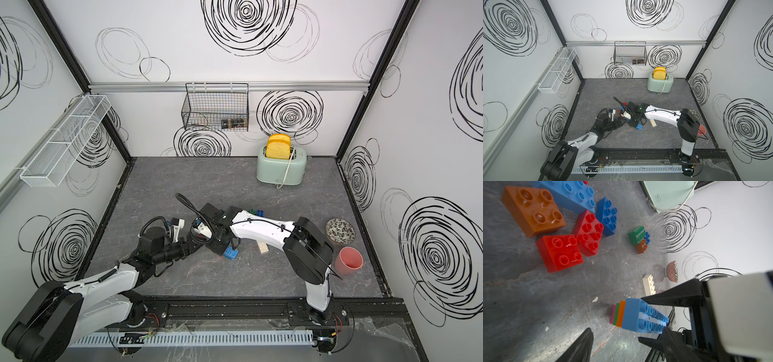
Question: How much distance separates the camera from the cream brick at (x=649, y=285)? Roughly is fine. Tell me briefly.
Answer: Roughly 30 cm.

Question: Compared to pixel (x=577, y=284), how much farther from the lens is pixel (x=630, y=195)? Roughly is fine. Tell me briefly.
Answer: Close to 16 cm.

Question: How far off is pixel (x=629, y=317) from whoever took this picture? Roughly is fine. Tell me briefly.
Answer: It's about 11 cm away.

Question: Pixel (x=571, y=285) and pixel (x=709, y=262): how much farther off is the second one? Roughly is fine. Tell me briefly.
Answer: Around 50 cm, I think.

